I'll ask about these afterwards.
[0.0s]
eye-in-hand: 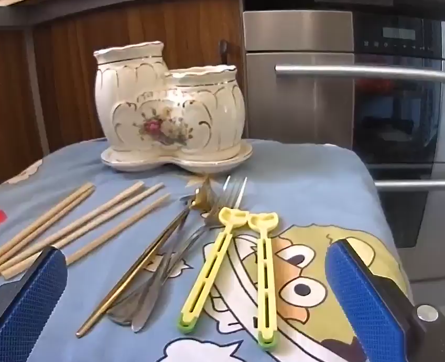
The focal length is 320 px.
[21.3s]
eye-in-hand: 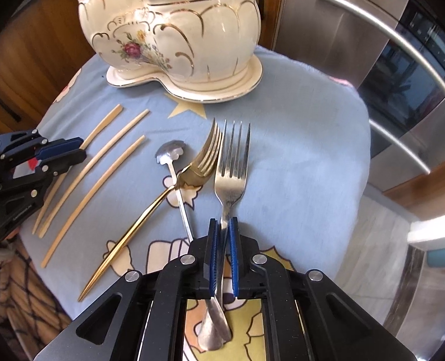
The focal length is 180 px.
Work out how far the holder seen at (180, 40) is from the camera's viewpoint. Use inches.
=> Approximately 3.3 inches.
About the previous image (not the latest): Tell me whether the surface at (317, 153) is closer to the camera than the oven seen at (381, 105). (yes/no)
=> yes
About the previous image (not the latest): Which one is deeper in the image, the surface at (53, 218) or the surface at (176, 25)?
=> Probably the surface at (176, 25).
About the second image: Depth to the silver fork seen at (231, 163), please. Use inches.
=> Its depth is about 5.4 inches.
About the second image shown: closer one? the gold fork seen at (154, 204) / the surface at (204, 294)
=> The surface at (204, 294) is nearer.
